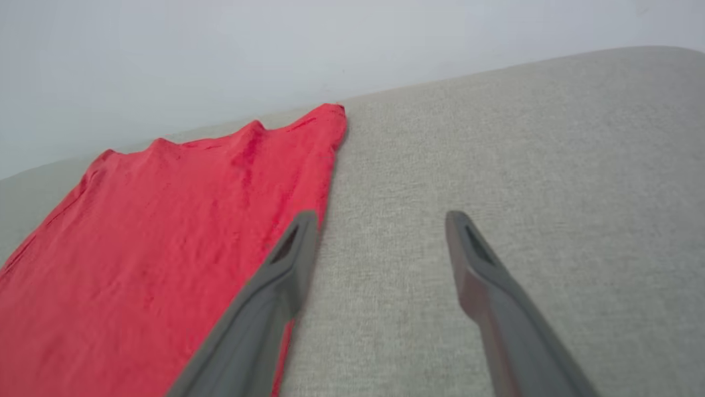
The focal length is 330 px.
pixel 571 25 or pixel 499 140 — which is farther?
pixel 571 25

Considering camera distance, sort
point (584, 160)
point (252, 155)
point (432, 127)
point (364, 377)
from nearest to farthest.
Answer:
point (364, 377) → point (584, 160) → point (432, 127) → point (252, 155)

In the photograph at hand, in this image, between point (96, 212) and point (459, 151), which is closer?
point (459, 151)

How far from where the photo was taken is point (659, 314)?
0.502 feet

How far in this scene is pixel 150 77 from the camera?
0.574 m

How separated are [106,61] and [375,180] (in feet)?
1.828

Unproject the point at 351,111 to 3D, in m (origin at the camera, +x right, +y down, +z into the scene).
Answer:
(0.000, -0.096, 0.363)

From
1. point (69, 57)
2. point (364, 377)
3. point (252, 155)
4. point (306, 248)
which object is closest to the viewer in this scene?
point (306, 248)

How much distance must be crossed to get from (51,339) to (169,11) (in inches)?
17.87

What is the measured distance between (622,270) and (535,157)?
10.1 cm

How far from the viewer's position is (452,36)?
48.0 centimetres

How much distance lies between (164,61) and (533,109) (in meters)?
0.558

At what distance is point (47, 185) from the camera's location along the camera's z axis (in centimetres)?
45.2

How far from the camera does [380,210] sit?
9.59 inches

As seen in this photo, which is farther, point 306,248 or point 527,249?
point 527,249

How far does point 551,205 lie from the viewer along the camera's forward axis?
21.0 cm

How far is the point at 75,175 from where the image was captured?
17.70 inches

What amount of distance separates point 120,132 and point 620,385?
80.9cm

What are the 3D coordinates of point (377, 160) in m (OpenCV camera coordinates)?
(0.022, -0.034, 0.285)

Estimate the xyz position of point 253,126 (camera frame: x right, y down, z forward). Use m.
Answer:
(-0.106, -0.077, 0.362)

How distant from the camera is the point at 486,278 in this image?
0.261 ft

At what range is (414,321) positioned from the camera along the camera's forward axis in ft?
0.602

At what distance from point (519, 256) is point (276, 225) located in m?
0.175
